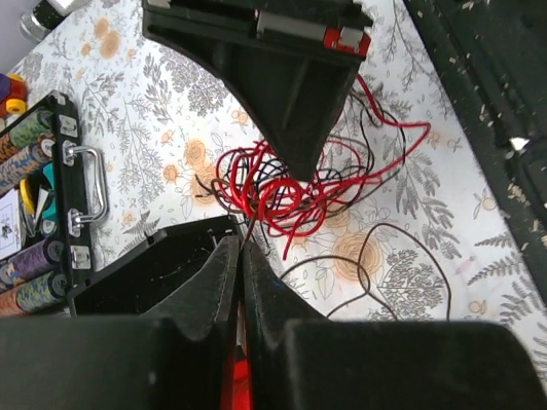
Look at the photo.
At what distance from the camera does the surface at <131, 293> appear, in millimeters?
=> approx. 412 mm
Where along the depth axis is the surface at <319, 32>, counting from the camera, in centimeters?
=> approx. 17.1 cm
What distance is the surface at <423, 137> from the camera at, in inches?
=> approx. 12.7 in
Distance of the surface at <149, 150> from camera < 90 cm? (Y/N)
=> Y
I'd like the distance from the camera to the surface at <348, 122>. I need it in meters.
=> approx. 0.354 m
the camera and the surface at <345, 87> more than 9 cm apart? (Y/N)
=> Y
